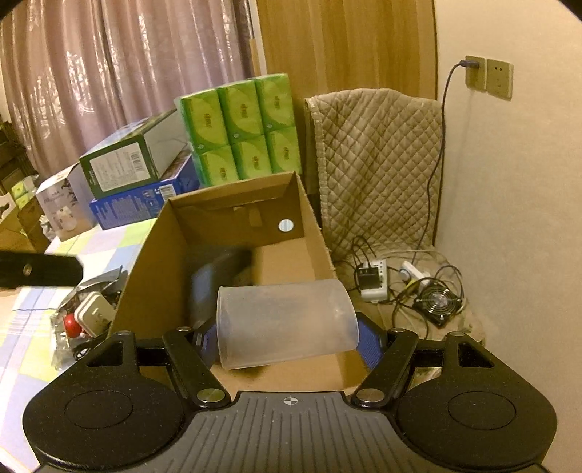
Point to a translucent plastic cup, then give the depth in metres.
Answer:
[285, 322], 0.120 metres

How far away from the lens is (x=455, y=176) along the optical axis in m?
0.69

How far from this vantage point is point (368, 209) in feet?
2.60

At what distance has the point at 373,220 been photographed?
0.82 metres

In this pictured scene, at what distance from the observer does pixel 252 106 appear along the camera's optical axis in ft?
1.75

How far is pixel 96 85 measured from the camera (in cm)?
109.4

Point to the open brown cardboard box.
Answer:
[232, 232]

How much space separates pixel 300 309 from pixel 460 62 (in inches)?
27.65

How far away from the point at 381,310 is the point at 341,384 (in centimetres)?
47.8

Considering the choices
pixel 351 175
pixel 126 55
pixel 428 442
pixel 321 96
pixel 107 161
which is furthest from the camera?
pixel 126 55

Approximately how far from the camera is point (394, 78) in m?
0.62

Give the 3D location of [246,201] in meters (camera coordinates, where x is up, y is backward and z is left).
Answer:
(0.081, -0.422, 0.068)

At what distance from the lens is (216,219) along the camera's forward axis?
17.21 inches

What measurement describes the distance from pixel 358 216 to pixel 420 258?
0.26 metres

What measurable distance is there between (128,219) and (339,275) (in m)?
0.63

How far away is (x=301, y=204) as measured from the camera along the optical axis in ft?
1.40

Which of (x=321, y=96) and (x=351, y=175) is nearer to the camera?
(x=321, y=96)

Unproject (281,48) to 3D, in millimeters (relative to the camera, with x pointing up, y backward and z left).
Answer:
(520, -554, 22)

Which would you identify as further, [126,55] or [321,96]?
[126,55]
